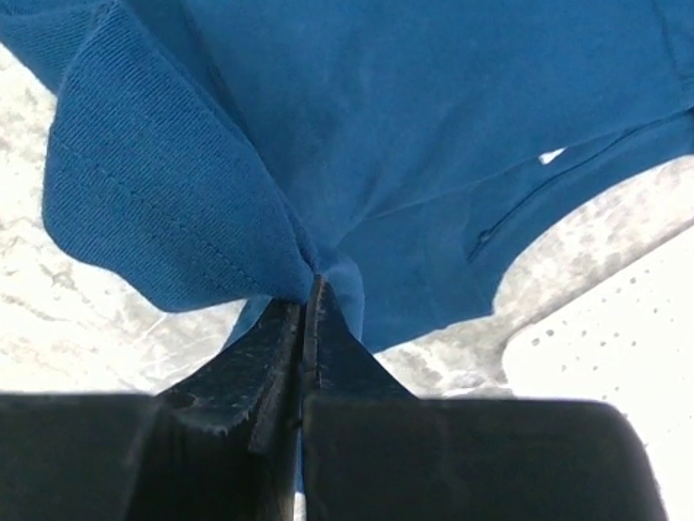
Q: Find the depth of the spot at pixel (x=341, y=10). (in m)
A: The depth of the spot at pixel (x=341, y=10) is 0.206 m.
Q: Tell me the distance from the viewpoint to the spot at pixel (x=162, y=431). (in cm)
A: Relative to the camera, the spot at pixel (x=162, y=431) sits at a depth of 3.6 cm.
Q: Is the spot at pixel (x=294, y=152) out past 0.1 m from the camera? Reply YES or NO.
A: YES
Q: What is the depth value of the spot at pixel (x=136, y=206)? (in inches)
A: Measured from the camera, the spot at pixel (x=136, y=206) is 5.0 in away.
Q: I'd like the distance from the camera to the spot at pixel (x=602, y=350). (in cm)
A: The spot at pixel (x=602, y=350) is at a depth of 36.2 cm.
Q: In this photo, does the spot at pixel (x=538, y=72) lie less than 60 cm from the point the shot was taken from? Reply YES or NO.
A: YES
